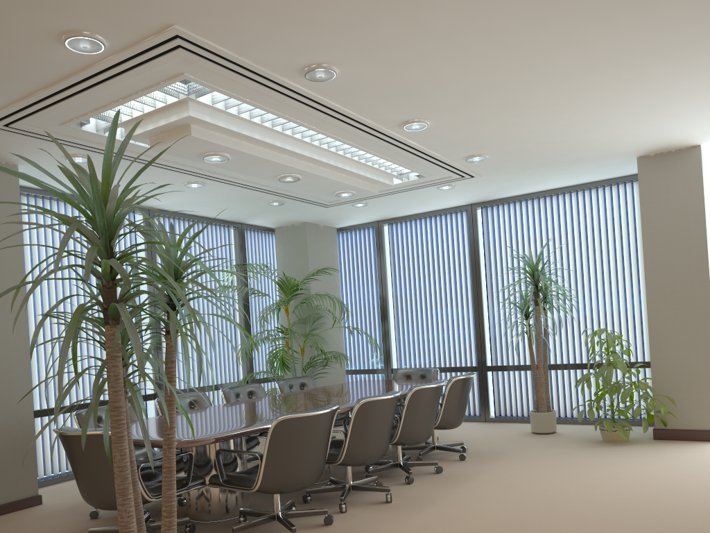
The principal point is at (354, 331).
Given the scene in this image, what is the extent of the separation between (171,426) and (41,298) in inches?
203

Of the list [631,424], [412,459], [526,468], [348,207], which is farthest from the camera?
[348,207]

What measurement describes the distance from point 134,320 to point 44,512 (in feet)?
9.03

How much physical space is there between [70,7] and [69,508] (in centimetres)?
398

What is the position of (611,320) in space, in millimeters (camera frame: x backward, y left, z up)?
(-7651, -3206, 142)

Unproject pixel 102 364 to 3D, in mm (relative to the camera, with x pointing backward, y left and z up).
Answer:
(-1912, 791, -103)

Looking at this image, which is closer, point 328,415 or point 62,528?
point 328,415

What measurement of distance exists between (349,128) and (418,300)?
4.40 meters

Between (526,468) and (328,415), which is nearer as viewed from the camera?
(328,415)

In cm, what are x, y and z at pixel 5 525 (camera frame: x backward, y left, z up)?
(-485, 278, -154)

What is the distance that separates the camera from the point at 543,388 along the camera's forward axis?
23.9ft

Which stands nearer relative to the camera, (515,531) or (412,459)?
(515,531)

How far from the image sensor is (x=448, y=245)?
8.88 meters

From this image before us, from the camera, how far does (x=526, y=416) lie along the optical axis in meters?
8.33

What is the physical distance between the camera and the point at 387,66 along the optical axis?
394 centimetres

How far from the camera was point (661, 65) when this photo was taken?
13.8 ft

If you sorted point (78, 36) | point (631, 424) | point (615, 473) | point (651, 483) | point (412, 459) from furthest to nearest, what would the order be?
point (631, 424), point (412, 459), point (615, 473), point (651, 483), point (78, 36)

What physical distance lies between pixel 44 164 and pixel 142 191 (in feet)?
4.09

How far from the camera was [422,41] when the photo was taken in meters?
3.63

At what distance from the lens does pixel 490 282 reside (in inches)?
337

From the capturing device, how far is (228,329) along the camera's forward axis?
8.62 m

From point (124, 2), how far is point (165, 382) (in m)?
2.09

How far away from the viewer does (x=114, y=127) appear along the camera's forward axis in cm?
179
